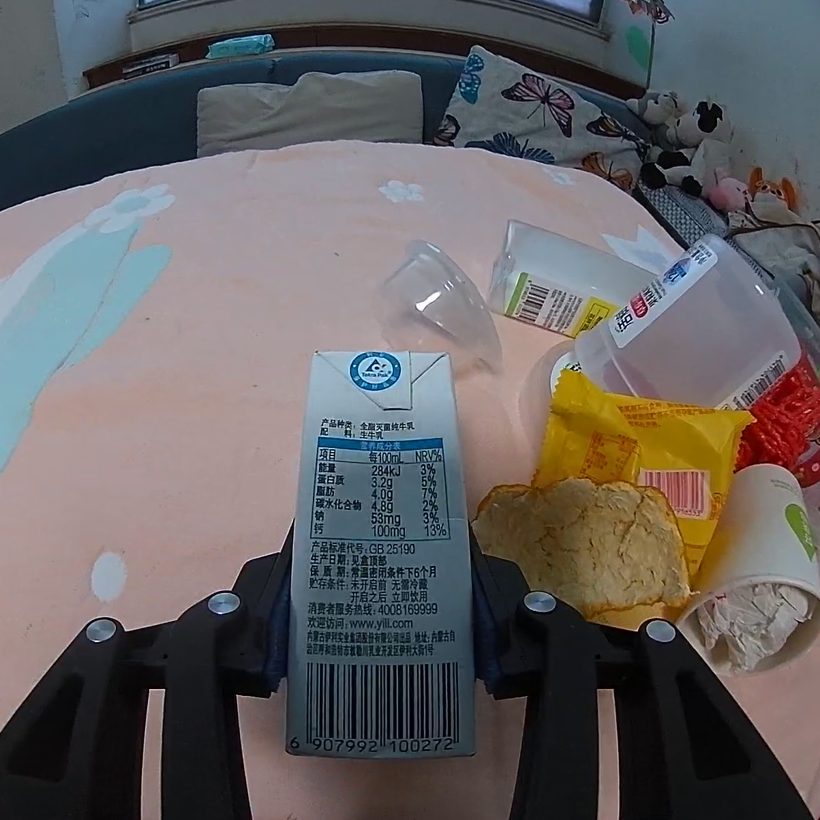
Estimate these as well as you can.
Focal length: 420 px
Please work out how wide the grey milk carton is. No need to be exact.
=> 4 cm
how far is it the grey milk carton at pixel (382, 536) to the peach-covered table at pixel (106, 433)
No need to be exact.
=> 16 cm
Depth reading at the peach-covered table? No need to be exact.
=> 18 cm
